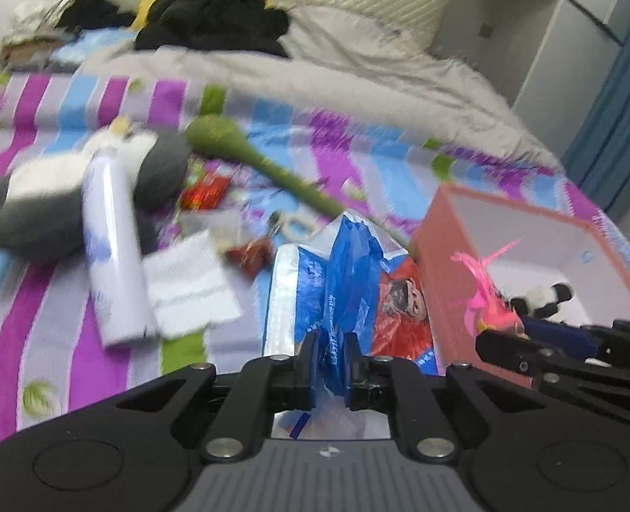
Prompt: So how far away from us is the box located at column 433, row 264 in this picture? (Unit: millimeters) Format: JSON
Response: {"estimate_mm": 446}

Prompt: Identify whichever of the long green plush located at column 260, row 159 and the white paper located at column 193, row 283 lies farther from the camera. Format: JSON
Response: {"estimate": "long green plush"}

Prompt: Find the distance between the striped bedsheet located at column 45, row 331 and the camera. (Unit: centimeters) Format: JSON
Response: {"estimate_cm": 30}

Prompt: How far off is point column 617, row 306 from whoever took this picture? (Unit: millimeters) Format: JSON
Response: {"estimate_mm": 420}

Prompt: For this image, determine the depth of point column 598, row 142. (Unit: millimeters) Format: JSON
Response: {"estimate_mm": 1786}

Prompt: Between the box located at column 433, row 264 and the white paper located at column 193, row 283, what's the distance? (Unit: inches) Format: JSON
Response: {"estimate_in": 12}

